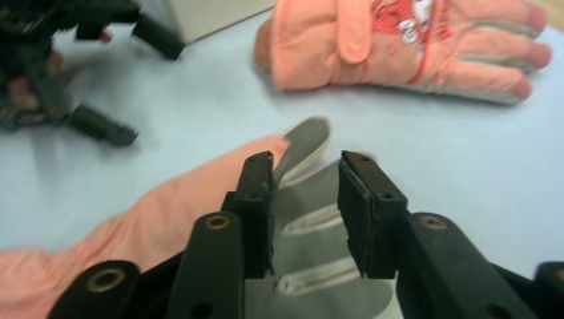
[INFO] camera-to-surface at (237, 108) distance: 8.9 inches
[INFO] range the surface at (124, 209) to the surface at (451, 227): 7.5 inches
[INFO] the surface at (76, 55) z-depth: 10.5 inches
